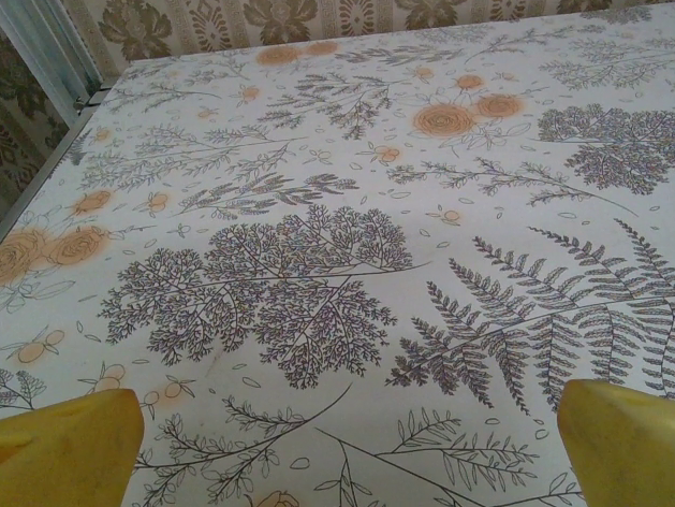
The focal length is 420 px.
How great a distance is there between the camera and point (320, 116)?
0.999 ft

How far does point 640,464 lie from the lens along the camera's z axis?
6.9cm

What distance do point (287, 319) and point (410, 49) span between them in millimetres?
280

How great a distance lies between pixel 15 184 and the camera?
360 mm

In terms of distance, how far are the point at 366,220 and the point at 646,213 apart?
0.472 feet

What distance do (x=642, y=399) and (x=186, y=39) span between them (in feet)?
1.501

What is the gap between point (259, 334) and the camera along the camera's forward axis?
0.189 metres

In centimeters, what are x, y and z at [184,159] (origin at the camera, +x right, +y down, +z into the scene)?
(-10.5, -6.4, 28.6)

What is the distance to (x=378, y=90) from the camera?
319 mm

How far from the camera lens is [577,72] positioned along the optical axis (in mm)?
307

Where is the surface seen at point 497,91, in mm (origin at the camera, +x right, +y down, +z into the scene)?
(116, -118, 301)

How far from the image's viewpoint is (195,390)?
0.174 m

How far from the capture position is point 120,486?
88 mm

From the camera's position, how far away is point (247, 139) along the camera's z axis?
29.5 centimetres

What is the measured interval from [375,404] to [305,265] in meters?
0.079

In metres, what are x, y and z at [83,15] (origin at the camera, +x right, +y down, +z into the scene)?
(-0.240, -0.225, 0.392)

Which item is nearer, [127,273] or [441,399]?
[441,399]

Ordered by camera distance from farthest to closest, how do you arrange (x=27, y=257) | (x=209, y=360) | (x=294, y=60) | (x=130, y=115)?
(x=294, y=60), (x=130, y=115), (x=27, y=257), (x=209, y=360)

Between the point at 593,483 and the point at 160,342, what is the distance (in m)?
0.172

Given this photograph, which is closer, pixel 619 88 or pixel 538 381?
pixel 538 381

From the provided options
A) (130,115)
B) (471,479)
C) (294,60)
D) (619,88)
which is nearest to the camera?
(471,479)

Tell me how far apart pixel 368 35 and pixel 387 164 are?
19.7 centimetres

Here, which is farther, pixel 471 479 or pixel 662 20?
pixel 662 20
